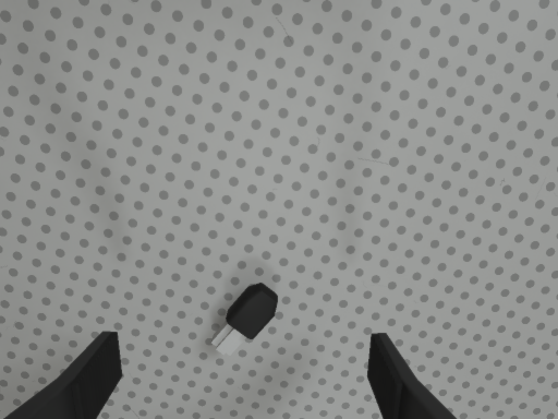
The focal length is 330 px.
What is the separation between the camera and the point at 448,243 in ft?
0.521

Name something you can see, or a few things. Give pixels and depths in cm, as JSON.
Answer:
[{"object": "plug", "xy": [245, 318], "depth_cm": 15.1}]

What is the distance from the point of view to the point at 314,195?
0.499 ft

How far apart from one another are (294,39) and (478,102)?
0.085m

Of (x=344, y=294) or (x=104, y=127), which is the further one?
(x=344, y=294)

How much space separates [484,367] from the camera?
175 mm

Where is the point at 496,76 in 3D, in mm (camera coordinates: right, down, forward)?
(95, -58, 142)

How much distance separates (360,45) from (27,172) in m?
0.158

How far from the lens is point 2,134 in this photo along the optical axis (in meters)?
0.144

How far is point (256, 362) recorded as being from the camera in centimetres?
17.2

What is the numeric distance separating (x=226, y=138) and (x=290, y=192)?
38 millimetres

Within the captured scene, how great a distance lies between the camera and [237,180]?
150 mm

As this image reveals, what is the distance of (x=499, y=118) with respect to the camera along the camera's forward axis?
0.478 feet

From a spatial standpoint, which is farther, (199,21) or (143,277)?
(143,277)

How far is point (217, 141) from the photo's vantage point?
0.146m

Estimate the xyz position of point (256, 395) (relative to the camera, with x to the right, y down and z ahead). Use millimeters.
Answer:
(-12, 101, 177)

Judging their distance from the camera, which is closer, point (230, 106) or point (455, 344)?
point (230, 106)

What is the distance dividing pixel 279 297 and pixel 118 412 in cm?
11.1
